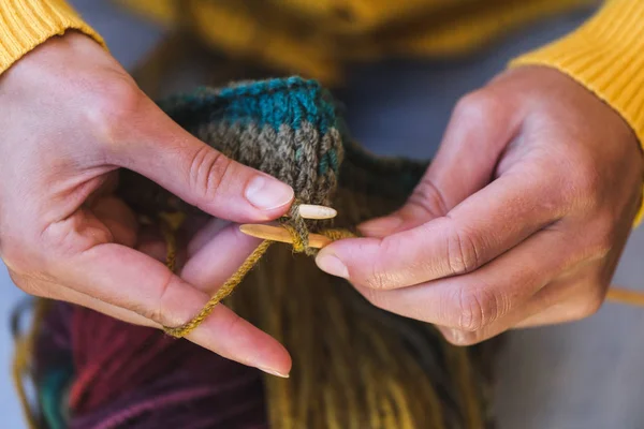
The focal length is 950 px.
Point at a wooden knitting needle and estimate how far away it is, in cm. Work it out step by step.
Location: (280, 235)
Edge pixels: (239, 227), (330, 242)
Apparent span = sqrt((330 - 239)^2 + (242 - 227)^2) = 92 px
Real span ≈ 3.3 cm
Distance = focal length * real span / apparent span = 950 * 3.3 / 92 = 34.1 cm
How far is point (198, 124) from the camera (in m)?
0.379
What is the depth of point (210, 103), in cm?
37.1
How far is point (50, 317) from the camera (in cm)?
47.2
